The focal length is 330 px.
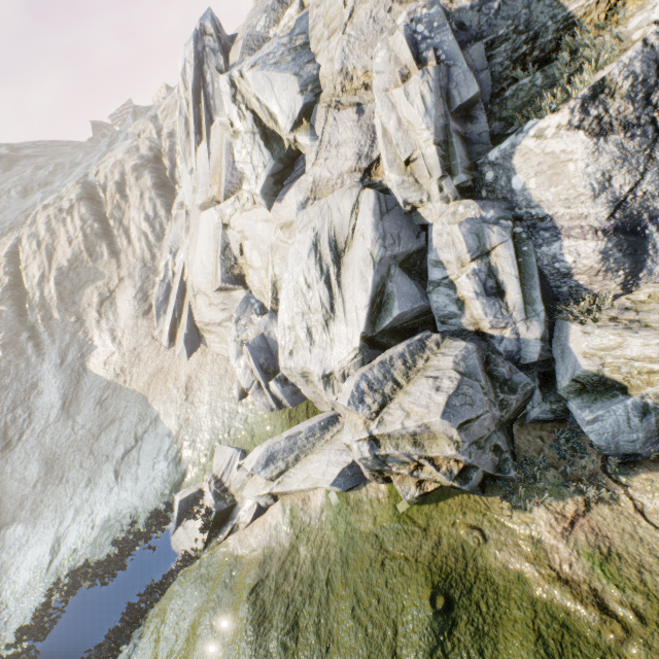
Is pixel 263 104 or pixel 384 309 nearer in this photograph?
pixel 384 309

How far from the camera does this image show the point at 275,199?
12828mm

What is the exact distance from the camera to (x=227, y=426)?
1376cm

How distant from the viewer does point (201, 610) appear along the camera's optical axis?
821 cm

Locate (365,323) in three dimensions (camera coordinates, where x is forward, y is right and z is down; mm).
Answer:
(8188, 883, -141)

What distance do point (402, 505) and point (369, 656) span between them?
2.58 meters

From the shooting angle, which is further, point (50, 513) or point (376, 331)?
point (50, 513)

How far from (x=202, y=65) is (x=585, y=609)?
2293cm

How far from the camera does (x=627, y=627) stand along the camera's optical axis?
4.35 metres

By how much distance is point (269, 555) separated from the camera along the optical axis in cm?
838

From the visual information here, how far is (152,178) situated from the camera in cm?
2839

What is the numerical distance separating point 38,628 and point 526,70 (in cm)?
2297

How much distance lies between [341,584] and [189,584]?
4.97 metres

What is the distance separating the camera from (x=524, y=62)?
7.02 meters

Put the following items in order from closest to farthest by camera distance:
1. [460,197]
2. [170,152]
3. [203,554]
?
[460,197] < [203,554] < [170,152]

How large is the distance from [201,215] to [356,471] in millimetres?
14644

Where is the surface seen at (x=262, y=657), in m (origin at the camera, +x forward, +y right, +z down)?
(6.42, -1.31, 6.39)

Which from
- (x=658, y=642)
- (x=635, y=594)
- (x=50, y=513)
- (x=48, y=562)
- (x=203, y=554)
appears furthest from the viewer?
(x=50, y=513)

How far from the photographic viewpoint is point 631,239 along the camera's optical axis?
5.96 metres

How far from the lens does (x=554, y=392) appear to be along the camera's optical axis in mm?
6980

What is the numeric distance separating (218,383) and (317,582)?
10424mm

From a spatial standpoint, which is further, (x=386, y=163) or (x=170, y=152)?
(x=170, y=152)

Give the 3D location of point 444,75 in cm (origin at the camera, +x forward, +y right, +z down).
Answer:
(683, 238, -526)
